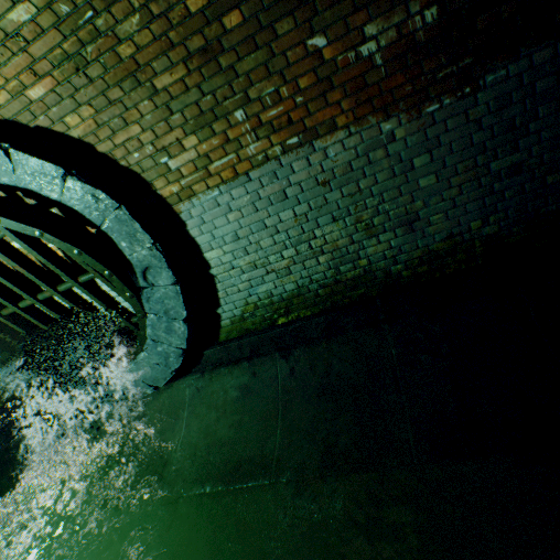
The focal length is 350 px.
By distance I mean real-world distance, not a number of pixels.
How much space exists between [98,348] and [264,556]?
318 centimetres

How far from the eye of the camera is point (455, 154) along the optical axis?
2799mm

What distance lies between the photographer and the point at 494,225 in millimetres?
3051

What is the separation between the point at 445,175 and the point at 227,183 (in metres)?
1.90

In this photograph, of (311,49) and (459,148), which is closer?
(311,49)

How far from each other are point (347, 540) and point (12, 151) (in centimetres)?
397

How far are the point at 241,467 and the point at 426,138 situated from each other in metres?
3.34

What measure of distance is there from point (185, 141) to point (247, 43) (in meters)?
0.92

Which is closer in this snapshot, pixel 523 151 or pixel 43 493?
pixel 523 151

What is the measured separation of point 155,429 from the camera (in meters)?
4.30

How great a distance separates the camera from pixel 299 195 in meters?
3.19

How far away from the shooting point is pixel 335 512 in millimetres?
2747

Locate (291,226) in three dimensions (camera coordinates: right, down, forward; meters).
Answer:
(0.12, -0.51, 3.37)

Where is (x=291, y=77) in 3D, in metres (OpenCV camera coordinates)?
(0.09, -1.53, 2.67)

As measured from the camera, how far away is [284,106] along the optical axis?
2796mm

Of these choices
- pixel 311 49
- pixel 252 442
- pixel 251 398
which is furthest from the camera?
pixel 251 398

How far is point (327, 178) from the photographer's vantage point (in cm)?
306

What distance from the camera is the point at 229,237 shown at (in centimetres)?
354

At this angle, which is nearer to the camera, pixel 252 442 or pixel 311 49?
pixel 311 49

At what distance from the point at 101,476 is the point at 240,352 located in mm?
2135

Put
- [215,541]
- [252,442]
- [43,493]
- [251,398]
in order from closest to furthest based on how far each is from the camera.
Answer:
[215,541]
[252,442]
[251,398]
[43,493]

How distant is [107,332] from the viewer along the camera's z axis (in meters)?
4.20

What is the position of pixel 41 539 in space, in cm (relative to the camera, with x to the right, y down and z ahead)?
(-262, 286, 403)
